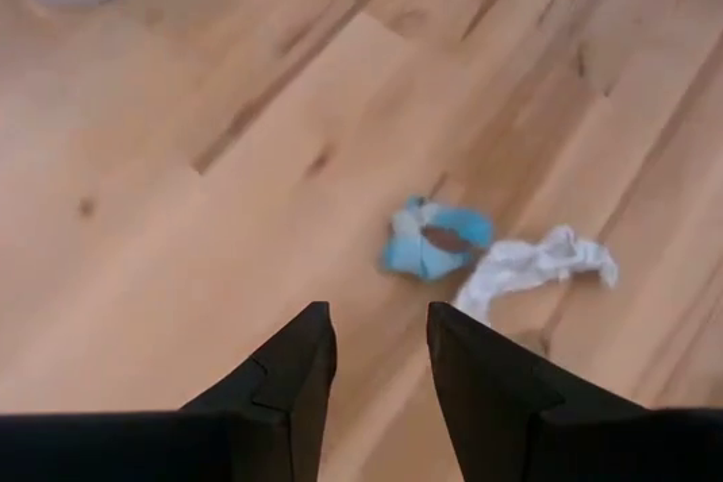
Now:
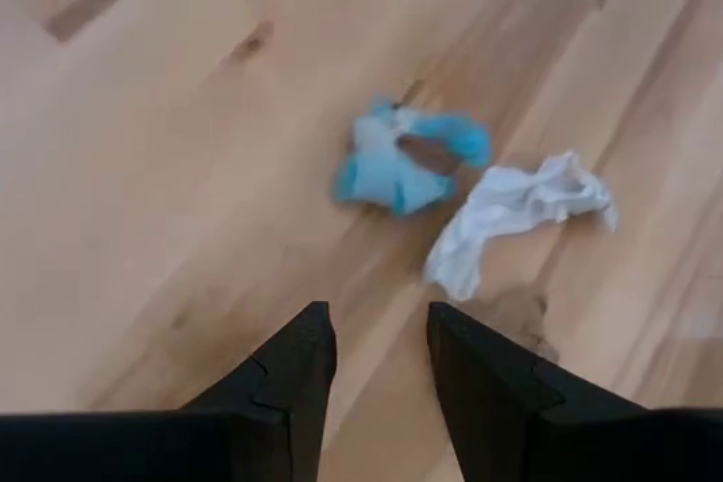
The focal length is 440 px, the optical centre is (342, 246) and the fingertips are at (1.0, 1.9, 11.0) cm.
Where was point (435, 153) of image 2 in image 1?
[448, 239]
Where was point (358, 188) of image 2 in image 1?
[395, 261]
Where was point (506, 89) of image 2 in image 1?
[520, 174]
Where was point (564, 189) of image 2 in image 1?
[564, 255]
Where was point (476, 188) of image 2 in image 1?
[484, 258]
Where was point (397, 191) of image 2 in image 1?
[422, 264]
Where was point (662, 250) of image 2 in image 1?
[670, 300]
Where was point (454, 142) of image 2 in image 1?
[461, 231]
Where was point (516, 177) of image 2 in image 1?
[521, 247]
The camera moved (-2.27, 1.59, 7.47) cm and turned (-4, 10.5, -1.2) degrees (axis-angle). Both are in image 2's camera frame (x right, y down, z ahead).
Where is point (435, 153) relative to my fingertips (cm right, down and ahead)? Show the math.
Same point in image 1: (448, 239)
Lens distortion: small
Corrected for the turn = (448, 239) rotated by (4, -10.5, 1.2) degrees = (366, 210)
Shift in x = 366 - 435 = -69 px
Pixels from centre = 366 - 342 = 24 px
Depth = (focal length × move right - pixels from centre × move ahead) / shift = (440 × (-2.27) - 24 × 7.47) / (-69) = (-998.8 - 179.28) / (-69) = -1178.08 / (-69) = 17.1 cm
Right of the camera = (x - centre x) × depth / focal length = (435 - 342) × 17.1 / 440 = 3.6 cm
Down from the camera = (y - centre y) × depth / focal length = (153 - 246) × 17.1 / 440 = -3.6 cm
Offset = (right, down, depth) - fingertips = (3.6, -3.6, 17.1) - (1.0, 1.9, 11.0) = (2.6, -5.5, 6.1) cm
If I closed now, would that point be between the fingertips? no
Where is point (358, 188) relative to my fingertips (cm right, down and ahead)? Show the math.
Same point in image 1: (395, 261)
Lens distortion: small
Corrected for the turn = (395, 261) rotated by (4, -10.5, 1.2) degrees = (314, 230)
Shift in x = 314 - 358 = -44 px
Pixels from centre = 314 - 342 = -28 px
Depth = (focal length × move right - pixels from centre × move ahead) / shift = (440 × (-2.27) - (-28) × 7.47) / (-44) = (-998.8 - (-209.16)) / (-44) = -789.64 / (-44) = 17.9 cm
Right of the camera = (x - centre x) × depth / focal length = (358 - 342) × 17.9 / 440 = 0.7 cm
Down from the camera = (y - centre y) × depth / focal length = (188 - 246) × 17.9 / 440 = -2.4 cm
Offset = (right, down, depth) - fingertips = (0.7, -2.4, 17.9) - (1.0, 1.9, 11.0) = (-0.3, -4.3, 6.9) cm
If I closed now, would that point be between the fingertips? no
